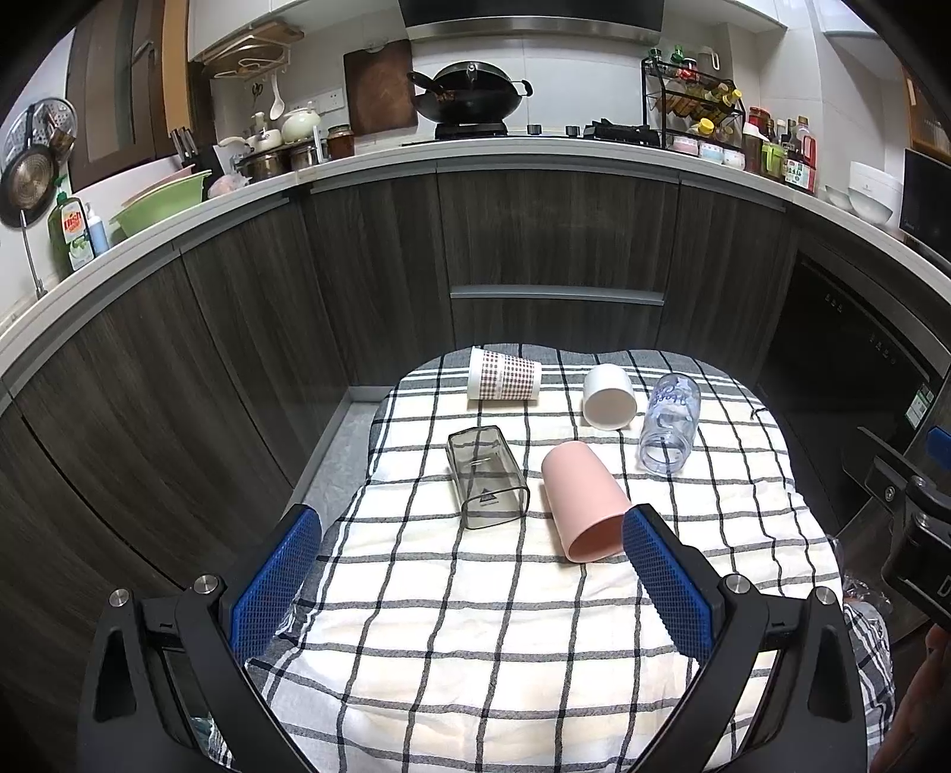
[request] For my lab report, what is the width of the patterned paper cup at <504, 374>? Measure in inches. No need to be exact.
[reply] 2 inches
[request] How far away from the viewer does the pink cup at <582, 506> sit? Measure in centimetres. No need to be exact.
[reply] 30 centimetres
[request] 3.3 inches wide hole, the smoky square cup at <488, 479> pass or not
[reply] yes
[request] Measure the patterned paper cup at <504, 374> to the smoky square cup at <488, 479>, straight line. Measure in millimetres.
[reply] 170 millimetres
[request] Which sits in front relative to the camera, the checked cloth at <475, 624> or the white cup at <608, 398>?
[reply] the checked cloth
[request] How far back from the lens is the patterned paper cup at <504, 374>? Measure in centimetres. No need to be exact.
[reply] 46 centimetres
